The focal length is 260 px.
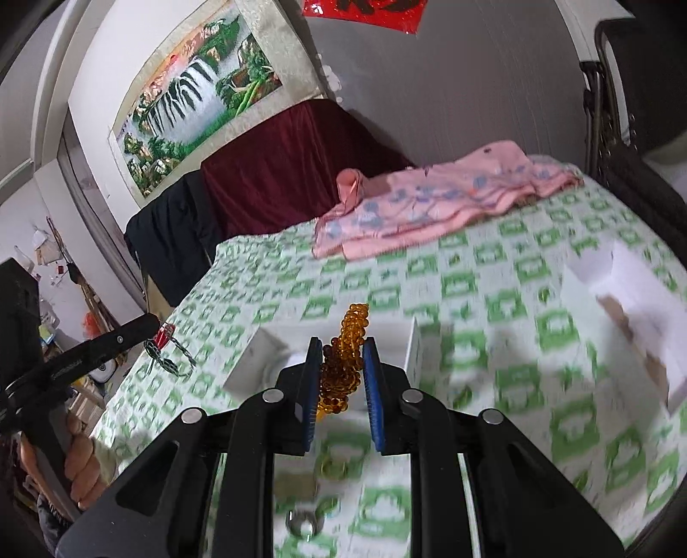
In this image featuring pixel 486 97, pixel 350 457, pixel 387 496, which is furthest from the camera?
pixel 486 97

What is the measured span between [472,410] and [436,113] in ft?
2.317

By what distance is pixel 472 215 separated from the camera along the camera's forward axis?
1.164 feet

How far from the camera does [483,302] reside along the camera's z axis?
0.249 metres

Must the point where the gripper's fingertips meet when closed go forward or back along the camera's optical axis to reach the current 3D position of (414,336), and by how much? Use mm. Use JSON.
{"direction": "forward", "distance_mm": 81}

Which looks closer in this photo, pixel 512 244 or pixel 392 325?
pixel 392 325

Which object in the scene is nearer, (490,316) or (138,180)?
(490,316)

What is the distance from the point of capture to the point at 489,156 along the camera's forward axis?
528 mm

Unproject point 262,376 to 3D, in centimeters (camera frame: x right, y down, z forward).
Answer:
(-9.2, 11.1, 28.6)

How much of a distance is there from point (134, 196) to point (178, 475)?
5.224 feet

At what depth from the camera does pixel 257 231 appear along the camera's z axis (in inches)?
28.07

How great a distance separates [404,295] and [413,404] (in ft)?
0.811

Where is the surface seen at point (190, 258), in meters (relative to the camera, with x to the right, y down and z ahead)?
(-0.597, -0.093, 0.920)

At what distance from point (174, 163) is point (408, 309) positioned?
1111 mm

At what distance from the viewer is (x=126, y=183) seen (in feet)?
3.348

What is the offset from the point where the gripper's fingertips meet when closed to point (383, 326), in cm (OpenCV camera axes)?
(3.7, 0.3, 10.4)

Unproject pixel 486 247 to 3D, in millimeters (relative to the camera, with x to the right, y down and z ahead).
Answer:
(194, -46, 312)

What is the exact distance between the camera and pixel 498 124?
0.529m

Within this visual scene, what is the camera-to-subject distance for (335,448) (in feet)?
0.627

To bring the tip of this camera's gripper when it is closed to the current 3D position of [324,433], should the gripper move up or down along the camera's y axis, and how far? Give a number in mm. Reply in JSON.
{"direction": "down", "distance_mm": 98}

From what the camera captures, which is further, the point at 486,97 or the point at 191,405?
the point at 486,97

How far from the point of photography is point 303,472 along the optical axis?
18.0 cm

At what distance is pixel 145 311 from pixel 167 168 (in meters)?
1.999

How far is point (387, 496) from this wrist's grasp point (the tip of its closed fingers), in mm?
124

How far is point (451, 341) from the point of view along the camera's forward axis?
232 millimetres

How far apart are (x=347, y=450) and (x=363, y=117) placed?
2.505 ft

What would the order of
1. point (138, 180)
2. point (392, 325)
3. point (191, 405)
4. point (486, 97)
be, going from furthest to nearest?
point (138, 180)
point (486, 97)
point (191, 405)
point (392, 325)
